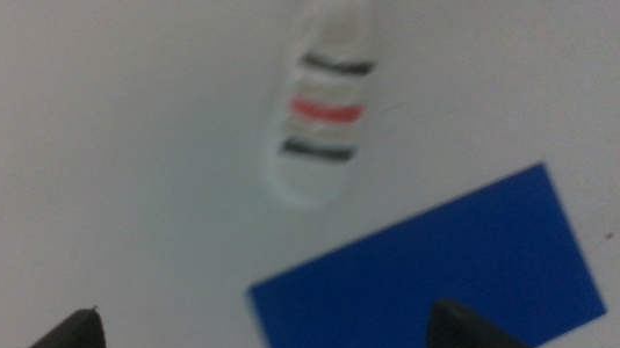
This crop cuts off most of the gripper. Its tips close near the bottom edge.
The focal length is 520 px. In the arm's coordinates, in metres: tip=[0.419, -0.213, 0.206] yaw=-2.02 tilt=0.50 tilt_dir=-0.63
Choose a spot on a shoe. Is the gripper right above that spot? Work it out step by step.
Shoe: pixel (324, 110)
Going straight down, the gripper lands at: (231, 295)
Gap right in the image ≈ 0.059 m
Gap up in the image ≈ 0.105 m
Image right, in the arm's axes = (cos(yaw), sin(yaw)) = (cos(-2.02), sin(-2.02)) = (-0.434, -0.901)
Image up, in the arm's axes = (-sin(yaw), cos(yaw)) = (0.901, -0.434)
Move = gap right · image right + gap up · image up = 0.059 · (-0.434, -0.901) + 0.105 · (0.901, -0.434) = (0.069, -0.099) m
Target = tip + move = (0.419, -0.213) + (0.069, -0.099) = (0.488, -0.312) m
Distance to move = √(0.069² + (-0.099)²) = 0.121 m
Lined up (within 0.02 m)? 0.121 ≥ 0.02, so no
